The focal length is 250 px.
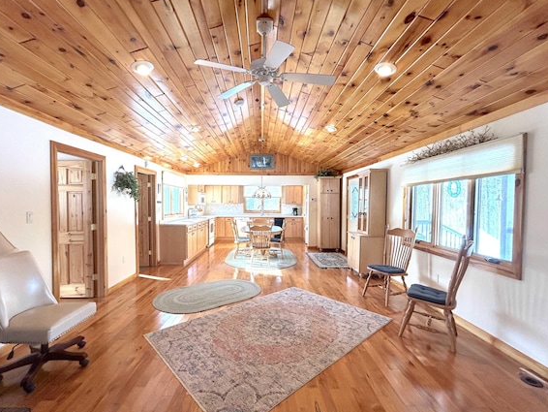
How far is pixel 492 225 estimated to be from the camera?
2.69 m

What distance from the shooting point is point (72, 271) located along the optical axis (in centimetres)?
359

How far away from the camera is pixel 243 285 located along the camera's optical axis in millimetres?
4010

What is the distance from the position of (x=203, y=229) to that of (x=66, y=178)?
11.6 feet

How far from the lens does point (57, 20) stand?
4.88 ft

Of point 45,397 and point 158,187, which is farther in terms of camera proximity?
point 158,187

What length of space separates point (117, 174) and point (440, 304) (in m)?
4.58

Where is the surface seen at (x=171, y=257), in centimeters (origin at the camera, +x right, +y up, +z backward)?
(-224, -112, -540)

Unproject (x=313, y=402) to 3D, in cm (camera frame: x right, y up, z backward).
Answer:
(26, -134, -171)

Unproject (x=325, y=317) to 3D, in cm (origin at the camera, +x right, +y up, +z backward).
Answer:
(60, -131, -298)

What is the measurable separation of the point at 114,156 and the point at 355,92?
143 inches

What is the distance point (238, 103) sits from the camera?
11.7ft

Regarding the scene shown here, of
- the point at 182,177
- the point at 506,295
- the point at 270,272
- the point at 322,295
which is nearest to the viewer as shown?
the point at 506,295

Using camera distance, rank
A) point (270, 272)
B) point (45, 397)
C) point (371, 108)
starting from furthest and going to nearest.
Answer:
point (270, 272), point (371, 108), point (45, 397)

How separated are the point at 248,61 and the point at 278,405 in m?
2.91

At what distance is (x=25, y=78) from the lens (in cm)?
196

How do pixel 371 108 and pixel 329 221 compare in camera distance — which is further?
pixel 329 221

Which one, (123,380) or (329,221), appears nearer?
(123,380)

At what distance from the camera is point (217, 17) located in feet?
6.05

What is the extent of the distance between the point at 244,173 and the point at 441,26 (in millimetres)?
6650

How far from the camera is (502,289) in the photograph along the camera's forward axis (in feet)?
8.11

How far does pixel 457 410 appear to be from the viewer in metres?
1.69

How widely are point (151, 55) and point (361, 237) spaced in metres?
4.06
